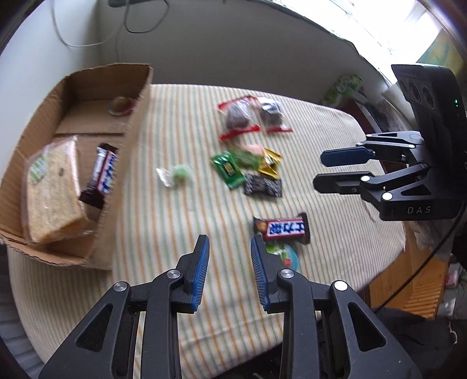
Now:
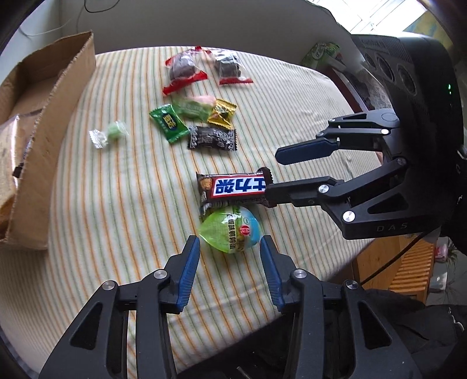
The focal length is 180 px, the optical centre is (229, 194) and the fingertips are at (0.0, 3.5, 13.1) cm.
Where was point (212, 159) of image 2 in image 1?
[263, 205]
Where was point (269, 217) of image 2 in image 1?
[303, 252]
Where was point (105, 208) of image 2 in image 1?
[175, 239]
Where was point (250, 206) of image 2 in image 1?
[291, 243]
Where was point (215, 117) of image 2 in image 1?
[265, 167]
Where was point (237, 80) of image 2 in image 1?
[280, 129]
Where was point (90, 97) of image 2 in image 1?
[150, 133]
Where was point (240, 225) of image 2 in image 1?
[284, 258]
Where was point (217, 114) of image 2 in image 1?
[266, 164]
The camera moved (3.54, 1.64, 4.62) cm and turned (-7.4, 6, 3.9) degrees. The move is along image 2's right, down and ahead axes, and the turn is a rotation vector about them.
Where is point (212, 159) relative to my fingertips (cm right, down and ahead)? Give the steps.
Match in image 1: (263, 205)
Lens distortion: small
With the camera's turn undone = (263, 205) rotated by (7.4, -6, -3.9) degrees = (244, 180)
Parallax in x = 244 - 212 = 32 px
Pixels from centre = 244 - 229 = 15 px
Depth = (focal length * move right - pixels from centre * move ahead) / parallax = (180 * 3.54 - 15 * 4.62) / 32 = (637.2 - 69.3) / 32 = 567.9 / 32 = 17.7 cm
Right of the camera = (x - centre x) * depth / focal length = (212 - 229) * 17.7 / 180 = -1.7 cm
Down from the camera = (y - centre y) * depth / focal length = (159 - 194) * 17.7 / 180 = -3.4 cm
From the fingertips = (right, down, depth) - fingertips = (-1.7, -3.4, 17.7) - (0.0, 3.5, 13.1) = (-1.7, -6.9, 4.6) cm
If I closed now, would that point be between the fingertips? no
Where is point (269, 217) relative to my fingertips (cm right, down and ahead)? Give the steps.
Match in image 1: (303, 252)
Lens distortion: too large to triangulate
Depth by eye ~ 18.0 cm
Right of the camera = (x - centre x) * depth / focal length = (269 - 229) * 18.0 / 180 = 4.0 cm
Down from the camera = (y - centre y) * depth / focal length = (217 - 194) * 18.0 / 180 = 2.3 cm
From the fingertips = (right, down, depth) - fingertips = (4.0, 2.3, 18.0) - (0.0, 3.5, 13.1) = (4.0, -1.2, 4.9) cm
If I closed now, would that point be between the fingertips? no
